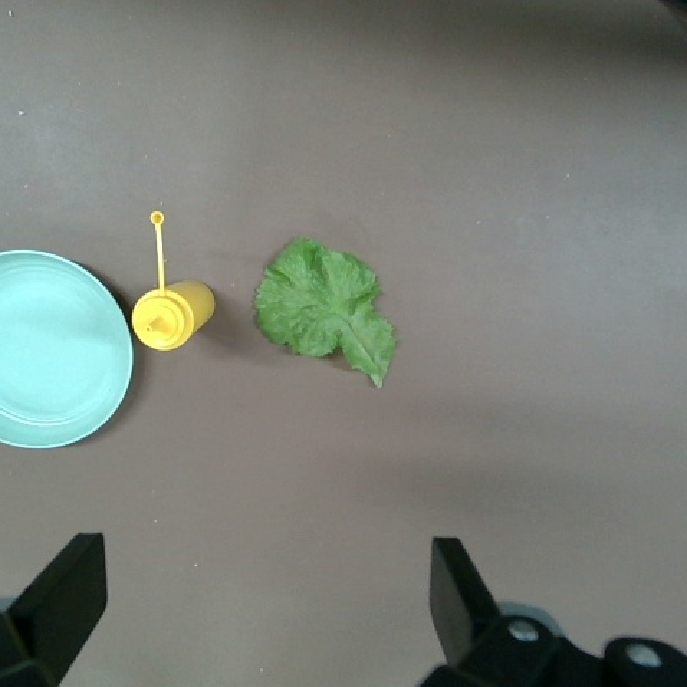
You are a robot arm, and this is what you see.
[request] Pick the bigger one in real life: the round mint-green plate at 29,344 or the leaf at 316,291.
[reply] The round mint-green plate
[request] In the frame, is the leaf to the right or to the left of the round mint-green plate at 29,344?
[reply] Right
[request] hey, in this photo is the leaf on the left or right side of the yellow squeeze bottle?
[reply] Right
